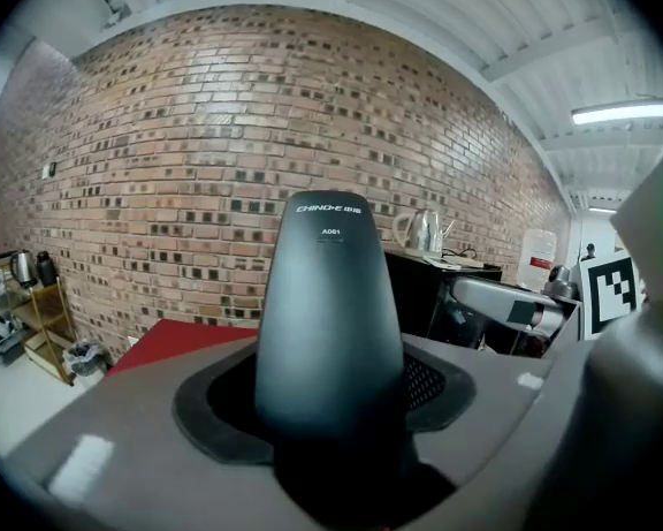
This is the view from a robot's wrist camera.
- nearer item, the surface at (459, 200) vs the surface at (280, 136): The surface at (280, 136)
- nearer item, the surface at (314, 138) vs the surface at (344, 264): The surface at (344, 264)
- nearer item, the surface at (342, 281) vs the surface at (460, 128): The surface at (342, 281)
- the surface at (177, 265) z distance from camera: 59.7cm
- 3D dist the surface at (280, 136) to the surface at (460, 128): 112.8cm
